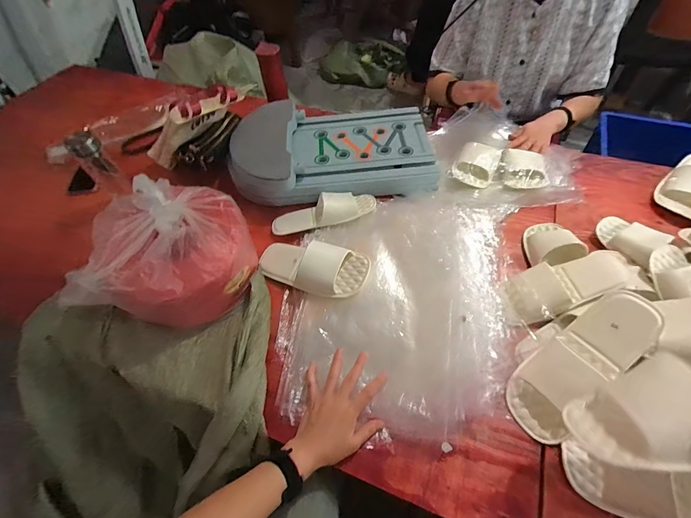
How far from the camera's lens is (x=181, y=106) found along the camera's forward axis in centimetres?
78.0

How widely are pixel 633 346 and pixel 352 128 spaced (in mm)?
752

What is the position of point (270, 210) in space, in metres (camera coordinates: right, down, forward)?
(-0.173, -0.113, 0.780)

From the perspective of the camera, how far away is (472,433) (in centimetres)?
53.1

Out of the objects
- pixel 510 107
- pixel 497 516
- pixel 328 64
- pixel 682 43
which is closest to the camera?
pixel 497 516

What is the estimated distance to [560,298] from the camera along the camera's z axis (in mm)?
583

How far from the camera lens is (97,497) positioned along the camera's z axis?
2.310ft

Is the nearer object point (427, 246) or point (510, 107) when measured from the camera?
point (427, 246)

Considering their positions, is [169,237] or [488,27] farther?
[488,27]

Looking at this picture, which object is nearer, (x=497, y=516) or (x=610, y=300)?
(x=497, y=516)

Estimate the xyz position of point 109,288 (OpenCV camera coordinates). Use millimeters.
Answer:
(-382, 47, 544)

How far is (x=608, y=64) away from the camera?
0.893 m

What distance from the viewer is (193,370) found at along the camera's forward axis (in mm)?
607

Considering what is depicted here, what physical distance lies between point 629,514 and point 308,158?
83.5 cm

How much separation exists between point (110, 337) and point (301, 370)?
0.370 metres

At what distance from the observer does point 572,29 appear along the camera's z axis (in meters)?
0.856

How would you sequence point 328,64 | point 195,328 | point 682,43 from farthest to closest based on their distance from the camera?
point 328,64, point 682,43, point 195,328

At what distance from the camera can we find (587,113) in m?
0.926

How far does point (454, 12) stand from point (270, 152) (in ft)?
2.129

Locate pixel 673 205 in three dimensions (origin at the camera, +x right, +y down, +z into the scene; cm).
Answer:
(71.6, -11.6, 73.5)

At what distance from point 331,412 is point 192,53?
152.1 cm

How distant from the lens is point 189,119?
0.813 metres

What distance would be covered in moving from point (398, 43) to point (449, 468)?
2.061 m
